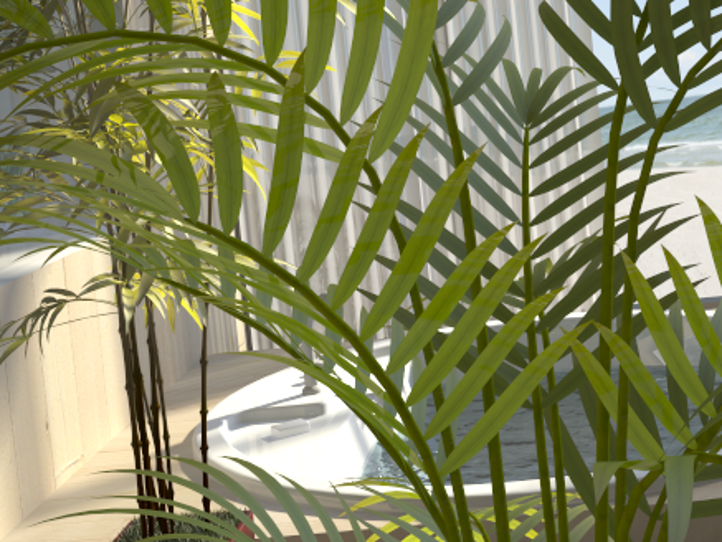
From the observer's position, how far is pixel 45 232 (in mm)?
3400

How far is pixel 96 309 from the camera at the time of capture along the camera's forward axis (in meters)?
3.56

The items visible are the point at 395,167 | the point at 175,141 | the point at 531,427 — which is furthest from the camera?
the point at 531,427

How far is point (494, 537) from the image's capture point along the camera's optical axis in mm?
2708

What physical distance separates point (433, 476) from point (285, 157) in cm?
30

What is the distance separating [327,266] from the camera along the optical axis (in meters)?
4.78

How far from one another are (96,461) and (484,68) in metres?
2.41

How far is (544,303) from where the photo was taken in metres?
0.98

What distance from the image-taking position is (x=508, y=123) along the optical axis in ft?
4.49

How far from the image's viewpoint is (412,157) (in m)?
0.90

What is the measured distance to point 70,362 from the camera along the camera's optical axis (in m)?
3.37

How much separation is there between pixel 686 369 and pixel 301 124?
38 cm

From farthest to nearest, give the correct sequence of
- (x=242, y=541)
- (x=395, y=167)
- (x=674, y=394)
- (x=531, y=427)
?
(x=531, y=427) > (x=674, y=394) > (x=242, y=541) > (x=395, y=167)

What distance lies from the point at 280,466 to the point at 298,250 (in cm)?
167

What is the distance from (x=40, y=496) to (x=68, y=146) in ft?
8.05

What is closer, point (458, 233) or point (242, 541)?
point (242, 541)

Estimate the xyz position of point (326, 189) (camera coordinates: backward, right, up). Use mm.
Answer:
(-4780, -111, 265)

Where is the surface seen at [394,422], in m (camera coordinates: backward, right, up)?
(-1.08, 0.02, -0.11)

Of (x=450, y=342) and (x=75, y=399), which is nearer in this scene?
(x=450, y=342)

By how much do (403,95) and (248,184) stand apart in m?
3.80

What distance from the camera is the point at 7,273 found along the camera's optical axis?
3.18 m

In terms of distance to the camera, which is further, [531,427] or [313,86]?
[531,427]

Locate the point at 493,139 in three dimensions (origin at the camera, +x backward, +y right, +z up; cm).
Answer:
(-134, 12, 12)
